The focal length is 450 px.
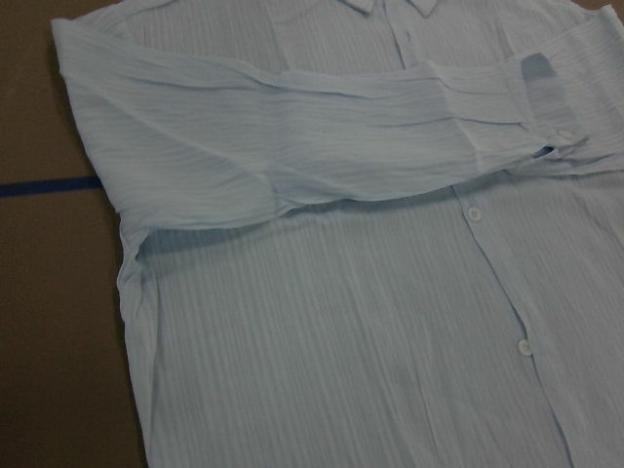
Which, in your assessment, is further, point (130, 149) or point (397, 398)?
point (130, 149)

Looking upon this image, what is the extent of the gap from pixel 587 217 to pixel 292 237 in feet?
0.865

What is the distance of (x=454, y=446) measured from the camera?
29.5 centimetres

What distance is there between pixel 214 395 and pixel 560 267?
28.5 centimetres

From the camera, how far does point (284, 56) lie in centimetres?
38.8

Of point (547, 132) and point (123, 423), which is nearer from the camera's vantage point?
point (123, 423)

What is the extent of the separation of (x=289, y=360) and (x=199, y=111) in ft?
0.650

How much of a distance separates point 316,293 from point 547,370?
0.585ft

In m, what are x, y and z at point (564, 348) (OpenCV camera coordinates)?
(0.189, 0.084, 0.339)

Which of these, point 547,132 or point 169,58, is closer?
point 169,58

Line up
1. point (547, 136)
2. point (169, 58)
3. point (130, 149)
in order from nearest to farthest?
point (130, 149) → point (169, 58) → point (547, 136)

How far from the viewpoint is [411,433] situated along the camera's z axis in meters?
0.291

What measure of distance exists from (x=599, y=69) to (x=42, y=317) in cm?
55.9

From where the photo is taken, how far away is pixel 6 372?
25.4cm

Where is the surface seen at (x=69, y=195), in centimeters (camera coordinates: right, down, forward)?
(-16.1, -2.7, 30.0)

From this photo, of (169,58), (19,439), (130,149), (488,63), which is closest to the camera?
(19,439)

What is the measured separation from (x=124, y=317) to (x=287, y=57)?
25.0 centimetres

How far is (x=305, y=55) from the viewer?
394mm

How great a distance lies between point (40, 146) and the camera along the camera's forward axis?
1.012ft

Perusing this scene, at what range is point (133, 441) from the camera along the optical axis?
25.5 centimetres

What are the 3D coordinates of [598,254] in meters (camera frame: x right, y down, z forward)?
(0.241, 0.015, 0.381)

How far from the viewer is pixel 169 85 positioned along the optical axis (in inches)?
13.83

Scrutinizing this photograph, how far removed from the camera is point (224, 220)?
313mm
